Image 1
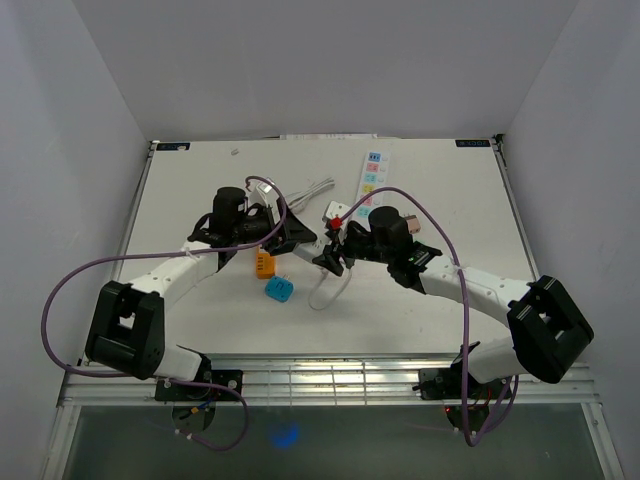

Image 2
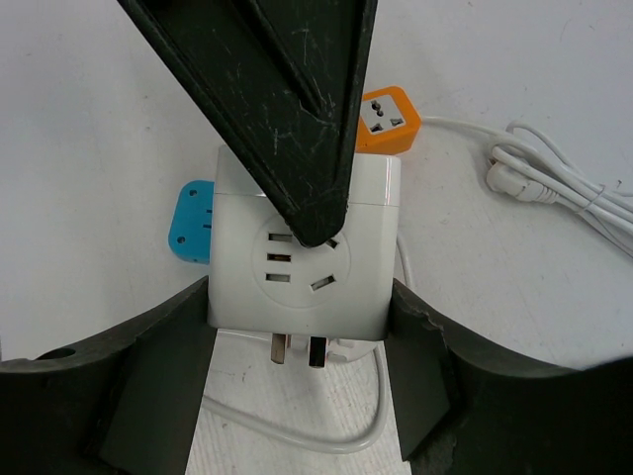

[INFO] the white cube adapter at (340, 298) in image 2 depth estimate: 0.118 metres
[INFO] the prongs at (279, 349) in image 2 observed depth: 0.137 metres
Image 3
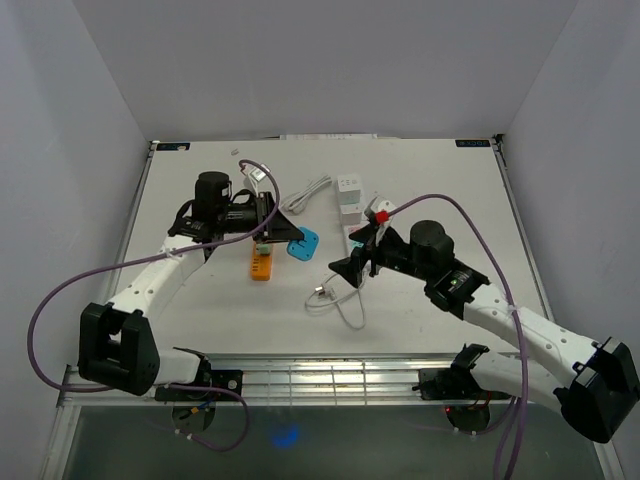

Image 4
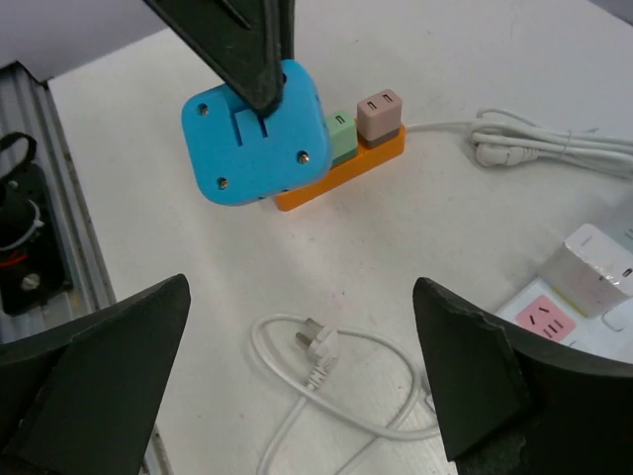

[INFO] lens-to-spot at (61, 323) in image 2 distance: 0.281 metres
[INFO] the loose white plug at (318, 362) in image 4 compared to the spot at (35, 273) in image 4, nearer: the loose white plug at (318, 362) in image 4
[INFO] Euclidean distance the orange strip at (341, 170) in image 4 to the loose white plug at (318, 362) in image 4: 0.196 metres
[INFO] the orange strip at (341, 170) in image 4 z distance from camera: 0.407 metres
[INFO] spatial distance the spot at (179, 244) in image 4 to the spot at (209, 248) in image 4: 0.035 metres
